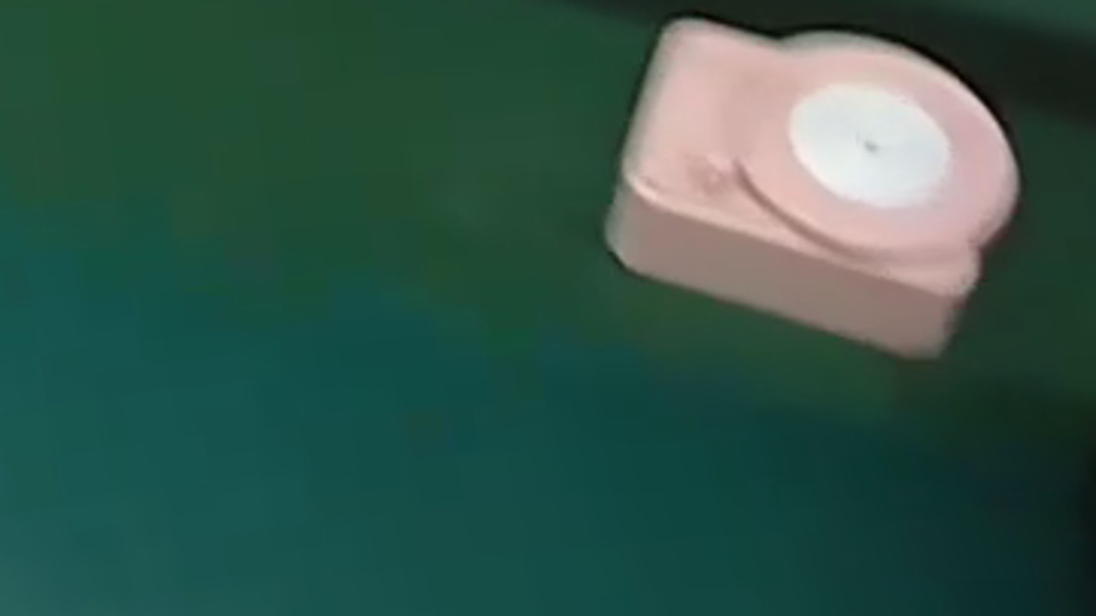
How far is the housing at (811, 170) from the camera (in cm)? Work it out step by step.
Edge pixels: (630, 117), (1005, 233)
Actual size: about 14.7 cm
Size in pixels = sqrt((1005 - 630)^2 + (233 - 117)^2) = 393 px
Focal length: about 1870 px
Depth = focal length * actual size / size in pixels = 1870 * 14.7 / 393 = 69.9 cm
